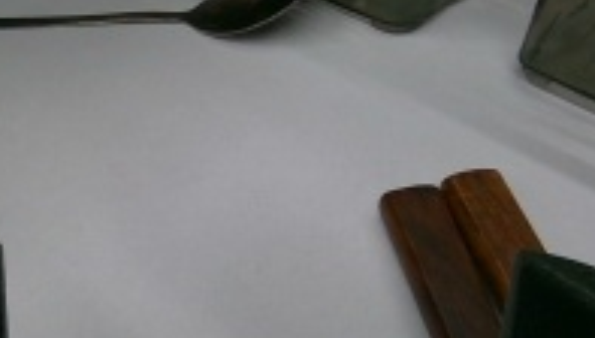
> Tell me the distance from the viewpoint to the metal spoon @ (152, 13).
25.3cm
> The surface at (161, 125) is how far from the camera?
20.8cm
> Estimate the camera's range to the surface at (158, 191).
18.6cm
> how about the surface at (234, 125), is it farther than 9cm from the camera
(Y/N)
Y
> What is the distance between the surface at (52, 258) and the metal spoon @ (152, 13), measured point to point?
12.0cm
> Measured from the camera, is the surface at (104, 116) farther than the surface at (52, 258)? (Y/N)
Y
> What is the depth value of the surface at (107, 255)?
16.8cm
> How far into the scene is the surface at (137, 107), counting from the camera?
21.5cm
